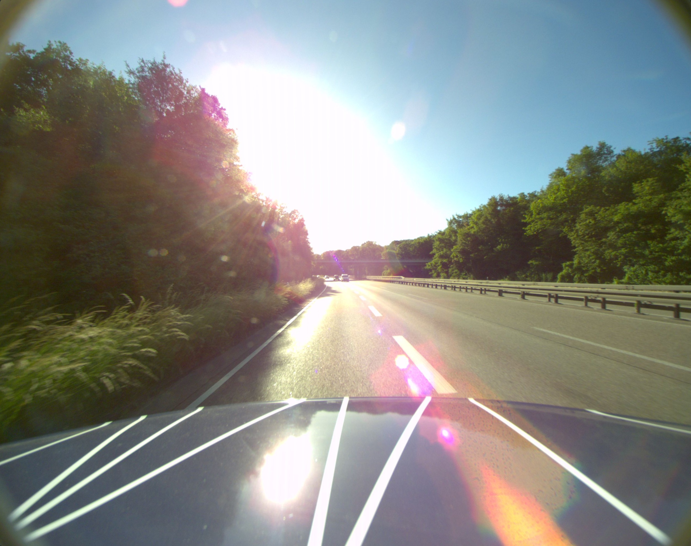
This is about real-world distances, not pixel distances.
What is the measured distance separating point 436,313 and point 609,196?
104 feet

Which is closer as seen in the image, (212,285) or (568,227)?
(212,285)

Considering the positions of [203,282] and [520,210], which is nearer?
[203,282]

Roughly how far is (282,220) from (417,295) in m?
29.1

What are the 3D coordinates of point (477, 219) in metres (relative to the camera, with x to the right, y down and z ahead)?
(25.32, -10.97, 47.14)

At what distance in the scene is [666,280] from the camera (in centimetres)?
1951

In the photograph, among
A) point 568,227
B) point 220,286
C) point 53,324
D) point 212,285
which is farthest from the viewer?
point 568,227

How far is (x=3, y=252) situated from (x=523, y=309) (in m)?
14.9

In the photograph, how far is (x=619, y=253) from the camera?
73.9 feet

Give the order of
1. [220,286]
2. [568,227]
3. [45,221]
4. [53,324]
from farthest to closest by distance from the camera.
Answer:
[568,227]
[220,286]
[45,221]
[53,324]

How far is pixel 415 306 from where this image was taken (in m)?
11.9

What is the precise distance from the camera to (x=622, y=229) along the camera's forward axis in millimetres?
23406

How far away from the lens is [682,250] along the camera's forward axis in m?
18.6

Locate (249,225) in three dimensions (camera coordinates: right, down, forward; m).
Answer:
(-8.54, -4.38, 21.27)

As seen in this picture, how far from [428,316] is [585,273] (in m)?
28.5

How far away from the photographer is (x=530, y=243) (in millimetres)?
38839

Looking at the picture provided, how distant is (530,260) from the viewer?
40.2 m

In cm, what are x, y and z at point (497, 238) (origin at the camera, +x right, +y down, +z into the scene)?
(2738, -678, 4413)

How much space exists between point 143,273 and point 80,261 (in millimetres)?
1528

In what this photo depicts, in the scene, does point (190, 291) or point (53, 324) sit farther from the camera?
point (190, 291)

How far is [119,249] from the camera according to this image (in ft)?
24.2

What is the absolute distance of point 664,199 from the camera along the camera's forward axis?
23.5 metres

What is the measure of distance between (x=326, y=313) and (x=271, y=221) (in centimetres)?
3258
